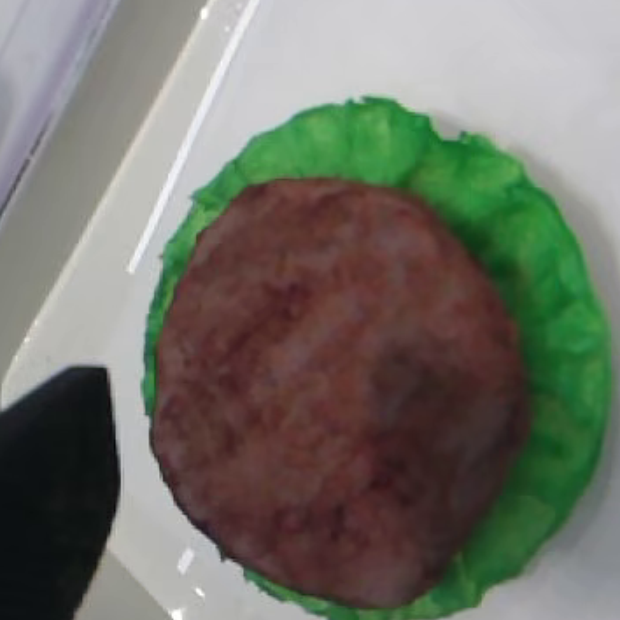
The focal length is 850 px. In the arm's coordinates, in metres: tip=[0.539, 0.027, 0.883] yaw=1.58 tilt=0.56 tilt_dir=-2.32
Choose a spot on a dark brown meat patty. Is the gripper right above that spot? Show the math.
Dark brown meat patty: pixel (342, 419)
Going straight down, the gripper lands at: (494, 370)
Gap right in the picture ≈ -0.028 m
Gap up in the picture ≈ -0.010 m
Picture right, in the arm's axes = (cos(yaw), sin(yaw)) = (cos(1.58), sin(1.58)) = (-0.009, 1.000)
Picture up, in the arm's axes = (-sin(yaw), cos(yaw)) = (-1.000, -0.009)
Move = gap right × picture right + gap up × picture up = -0.028 × (-0.009, 1.000) + (-0.010) × (-1.000, -0.009) = (0.010, -0.028) m
Target = tip + move = (0.539, 0.027) + (0.010, -0.028) = (0.549, -0.001) m
Length of the move = √(0.010² + (-0.028)²) = 0.030 m
Lined up (within 0.02 m)? 0.030 ≥ 0.02, so no
